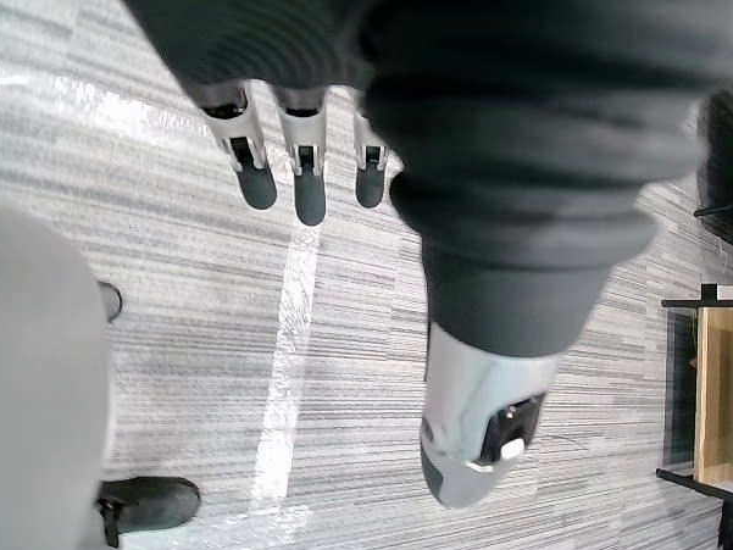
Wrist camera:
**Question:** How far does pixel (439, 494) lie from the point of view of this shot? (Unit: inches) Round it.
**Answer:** Roughly 4in.

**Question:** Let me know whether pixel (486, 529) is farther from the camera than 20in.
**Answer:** Yes

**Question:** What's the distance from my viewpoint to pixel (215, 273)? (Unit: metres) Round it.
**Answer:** About 0.54m from the camera.

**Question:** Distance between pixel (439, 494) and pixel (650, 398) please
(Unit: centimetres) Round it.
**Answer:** Roughly 124cm.

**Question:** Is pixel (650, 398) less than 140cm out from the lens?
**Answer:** Yes

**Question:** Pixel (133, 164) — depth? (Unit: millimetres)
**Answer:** 506mm, roughly.

